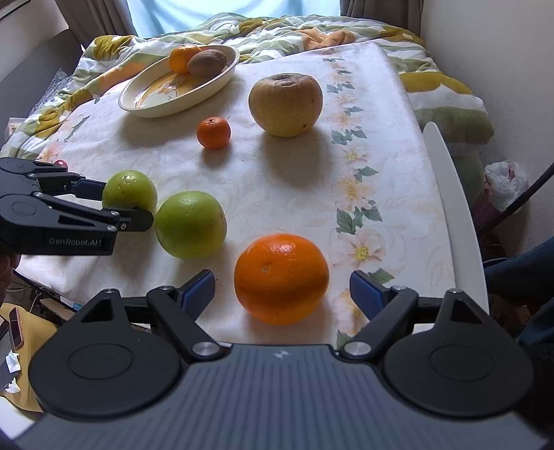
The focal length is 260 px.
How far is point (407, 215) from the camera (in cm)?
18.3
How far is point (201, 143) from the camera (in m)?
0.25
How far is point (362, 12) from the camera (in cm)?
99.8
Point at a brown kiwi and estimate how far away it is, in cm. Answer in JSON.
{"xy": [208, 63], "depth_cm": 31.1}
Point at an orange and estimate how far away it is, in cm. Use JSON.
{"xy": [281, 274], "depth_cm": 12.0}
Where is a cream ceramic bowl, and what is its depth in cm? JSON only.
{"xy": [158, 69], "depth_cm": 36.6}
